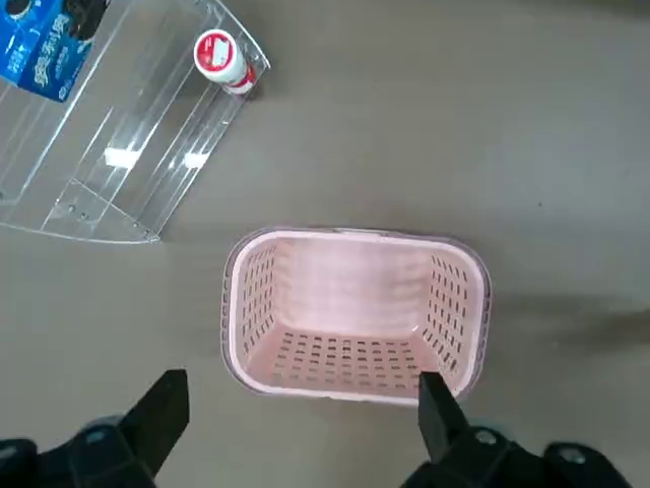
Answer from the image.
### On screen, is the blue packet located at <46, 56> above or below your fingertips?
Above.

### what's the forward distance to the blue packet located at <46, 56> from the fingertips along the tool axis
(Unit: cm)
21.6 cm.

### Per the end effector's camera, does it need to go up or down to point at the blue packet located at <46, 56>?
Up.

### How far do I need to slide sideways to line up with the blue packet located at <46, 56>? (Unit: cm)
Left 24.6 cm.

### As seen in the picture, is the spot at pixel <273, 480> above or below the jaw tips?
Below.

